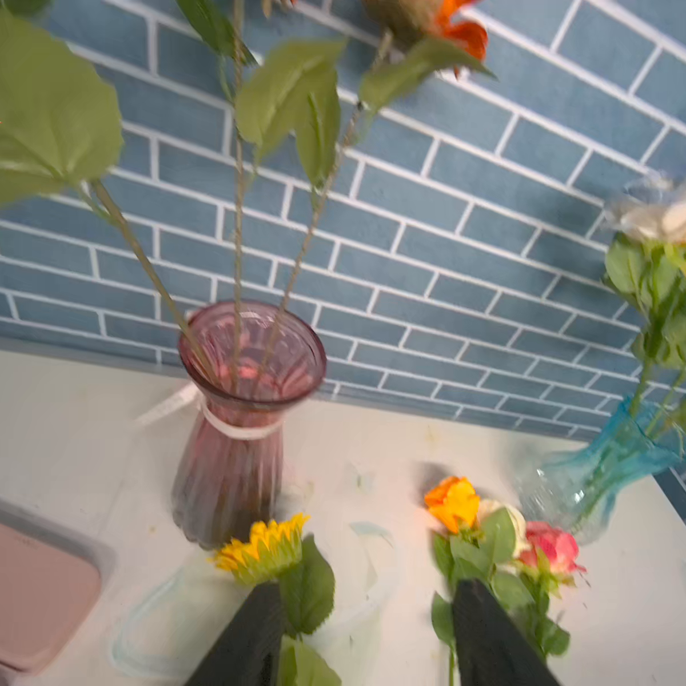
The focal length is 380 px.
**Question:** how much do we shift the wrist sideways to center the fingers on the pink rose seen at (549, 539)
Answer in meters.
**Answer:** Right: 0.218 m

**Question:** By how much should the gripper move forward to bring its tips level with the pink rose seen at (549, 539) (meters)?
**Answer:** 0.261 m

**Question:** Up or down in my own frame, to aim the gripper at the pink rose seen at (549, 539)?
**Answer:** Down

